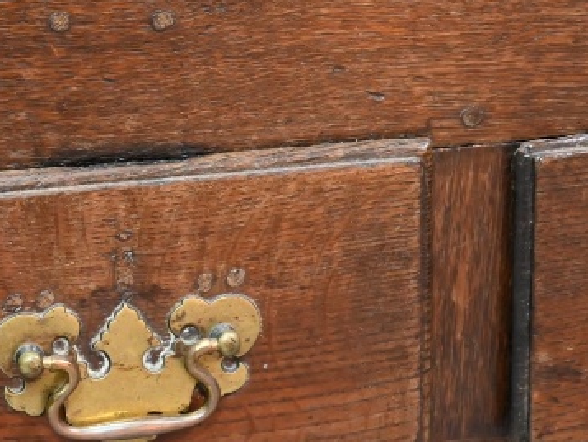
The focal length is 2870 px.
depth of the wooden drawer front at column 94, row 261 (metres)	1.123
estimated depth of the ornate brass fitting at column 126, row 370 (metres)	1.134
